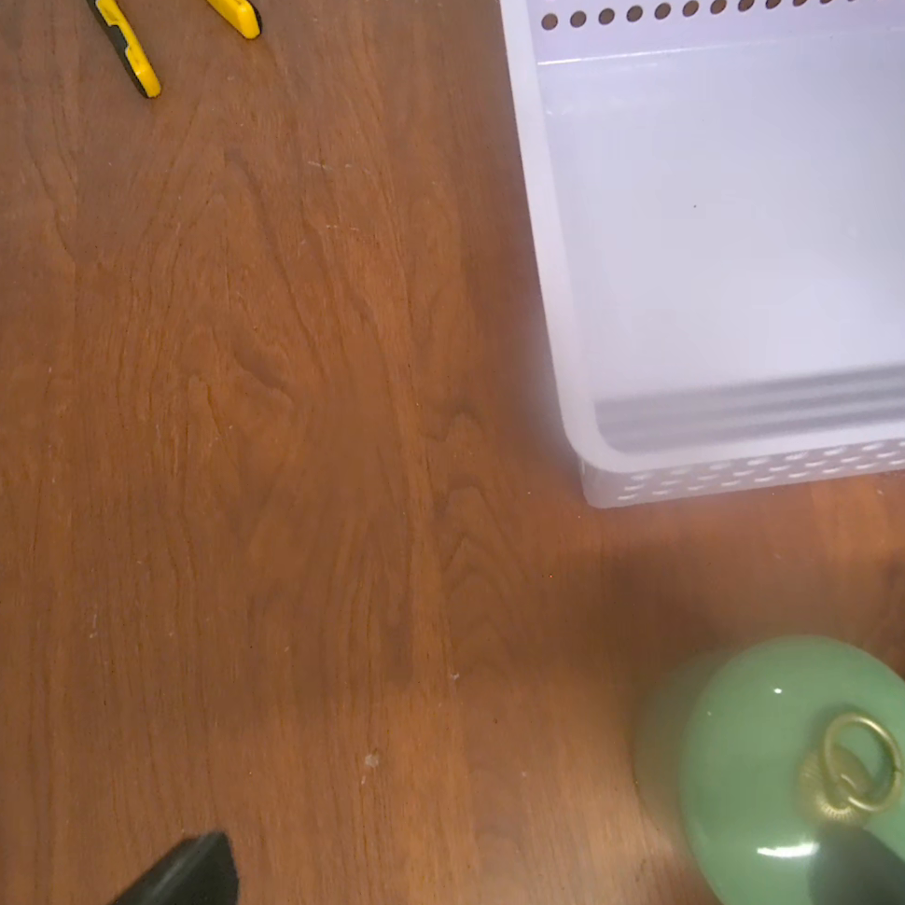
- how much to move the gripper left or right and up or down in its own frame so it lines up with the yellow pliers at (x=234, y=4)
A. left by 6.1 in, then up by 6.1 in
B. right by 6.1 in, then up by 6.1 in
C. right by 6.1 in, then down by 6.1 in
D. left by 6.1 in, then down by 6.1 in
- A
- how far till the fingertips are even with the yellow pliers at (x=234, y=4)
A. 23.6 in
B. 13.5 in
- B
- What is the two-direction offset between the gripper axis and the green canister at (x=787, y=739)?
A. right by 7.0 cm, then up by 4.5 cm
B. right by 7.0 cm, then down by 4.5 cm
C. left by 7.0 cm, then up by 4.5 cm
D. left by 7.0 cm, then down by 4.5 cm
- B
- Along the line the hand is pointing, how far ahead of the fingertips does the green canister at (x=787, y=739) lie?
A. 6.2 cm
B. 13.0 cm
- A
